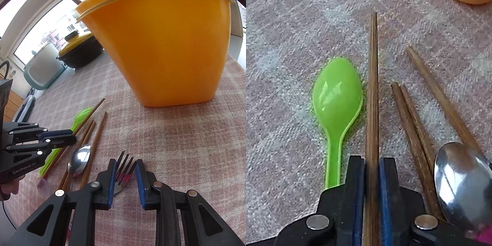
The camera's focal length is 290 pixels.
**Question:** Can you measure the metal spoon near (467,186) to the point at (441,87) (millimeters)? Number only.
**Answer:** 56

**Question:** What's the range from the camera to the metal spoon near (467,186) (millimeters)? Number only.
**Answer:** 124

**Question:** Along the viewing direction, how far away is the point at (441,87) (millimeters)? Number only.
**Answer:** 152

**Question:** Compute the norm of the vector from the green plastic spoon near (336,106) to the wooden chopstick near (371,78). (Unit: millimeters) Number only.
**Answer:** 23

